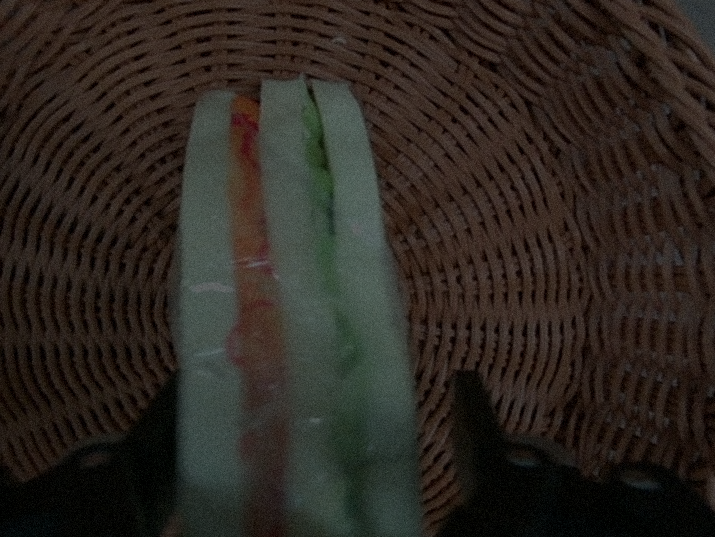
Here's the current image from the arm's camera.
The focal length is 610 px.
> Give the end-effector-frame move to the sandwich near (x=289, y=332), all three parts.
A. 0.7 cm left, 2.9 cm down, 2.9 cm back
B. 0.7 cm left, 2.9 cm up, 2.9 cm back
B. 0.7 cm left, 2.9 cm up, 2.9 cm back
